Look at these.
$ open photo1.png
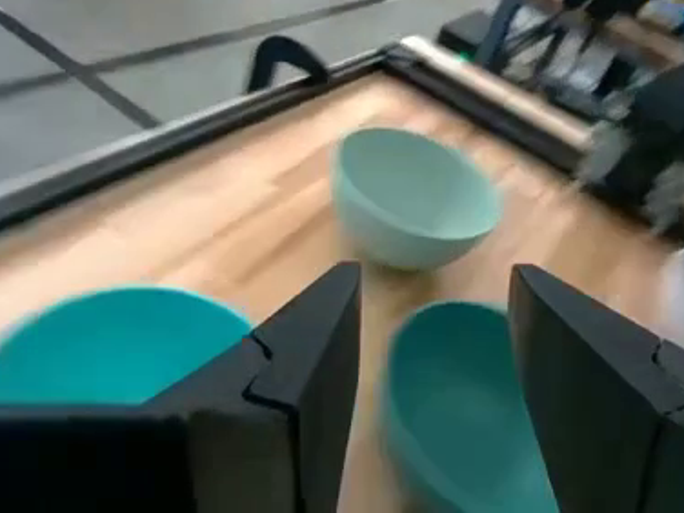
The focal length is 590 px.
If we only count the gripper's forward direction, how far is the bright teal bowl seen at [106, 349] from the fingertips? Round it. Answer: 17 centimeters
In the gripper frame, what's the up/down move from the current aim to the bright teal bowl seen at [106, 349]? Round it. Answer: down 13 centimeters
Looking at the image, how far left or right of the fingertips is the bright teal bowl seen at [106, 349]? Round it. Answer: left 16 centimeters
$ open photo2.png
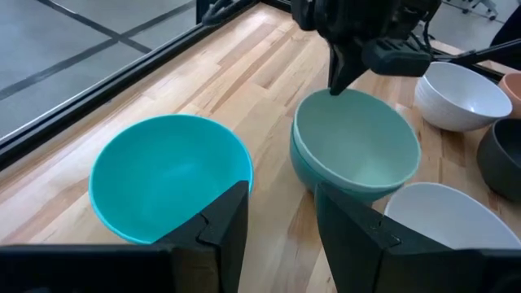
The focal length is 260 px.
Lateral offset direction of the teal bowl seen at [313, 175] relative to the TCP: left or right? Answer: right
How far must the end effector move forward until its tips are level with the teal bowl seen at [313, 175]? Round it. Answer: 17 centimeters
